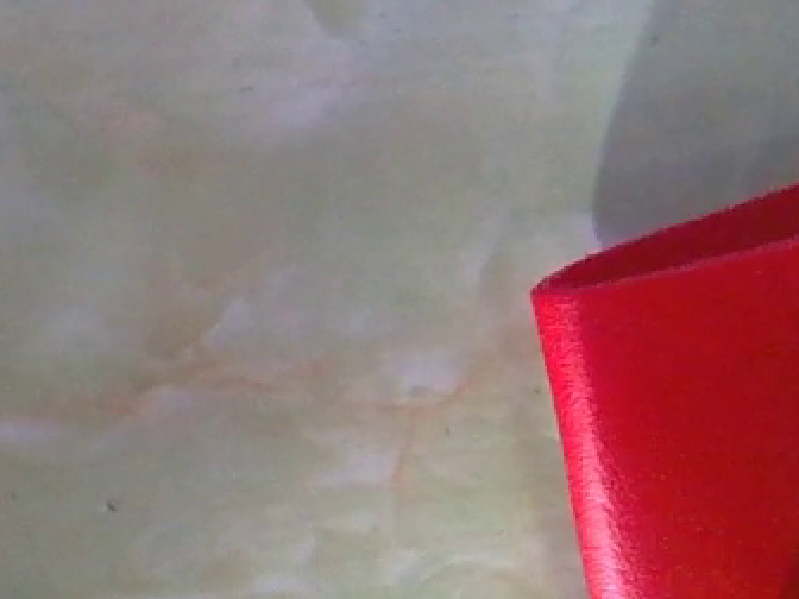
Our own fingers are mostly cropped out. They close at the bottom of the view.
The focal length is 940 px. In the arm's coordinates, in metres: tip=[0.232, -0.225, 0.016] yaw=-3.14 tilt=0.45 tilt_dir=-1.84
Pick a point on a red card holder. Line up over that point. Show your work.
Red card holder: at (793, 371)
Where the gripper would land: (283, 573)
Gap right in the picture ≈ 0.046 m
Gap up in the picture ≈ 0.025 m
Picture right, in the arm's axes = (cos(yaw), sin(yaw)) = (cos(-3.14), sin(-3.14)) = (-1.000, -0.002)
Picture up, in the arm's axes = (-sin(yaw), cos(yaw)) = (0.002, -1.000)
Move = gap right · picture right + gap up · picture up = 0.046 · (-1.000, -0.002) + 0.025 · (0.002, -1.000) = (-0.046, -0.025) m
Target = tip + move = (0.232, -0.225) + (-0.046, -0.025) = (0.186, -0.250) m
Distance to move = √((-0.046)² + (-0.025)²) = 0.052 m
Lined up before moving (within 0.02 m)? 0.052 ≥ 0.02, so no
